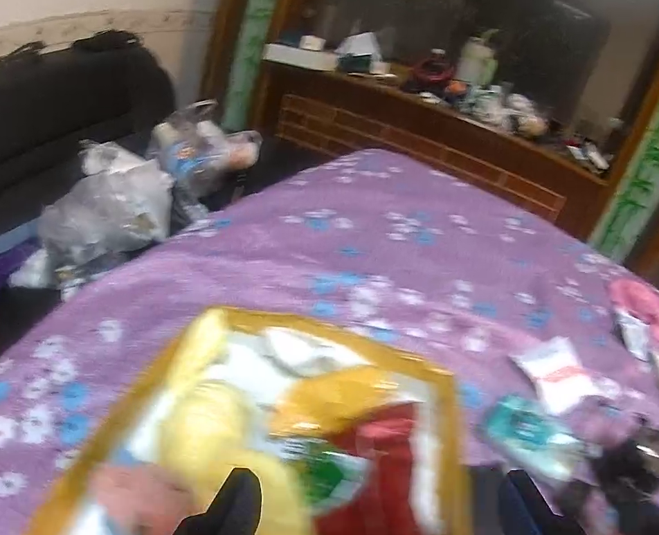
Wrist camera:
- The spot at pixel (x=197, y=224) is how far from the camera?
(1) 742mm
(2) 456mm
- (2)
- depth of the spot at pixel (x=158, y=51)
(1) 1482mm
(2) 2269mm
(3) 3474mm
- (1)
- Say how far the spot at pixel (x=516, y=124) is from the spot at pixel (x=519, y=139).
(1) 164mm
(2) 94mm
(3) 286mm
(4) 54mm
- (4)
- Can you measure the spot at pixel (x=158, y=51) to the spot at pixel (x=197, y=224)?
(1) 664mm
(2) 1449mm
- (2)
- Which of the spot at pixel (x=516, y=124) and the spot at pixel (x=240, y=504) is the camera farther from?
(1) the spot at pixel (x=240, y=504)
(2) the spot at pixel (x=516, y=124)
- (2)
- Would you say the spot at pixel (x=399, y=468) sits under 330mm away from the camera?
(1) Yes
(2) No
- (1)
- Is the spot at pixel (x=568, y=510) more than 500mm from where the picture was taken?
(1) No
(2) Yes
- (1)
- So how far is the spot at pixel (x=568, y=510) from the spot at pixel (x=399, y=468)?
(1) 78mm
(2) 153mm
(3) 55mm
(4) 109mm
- (2)
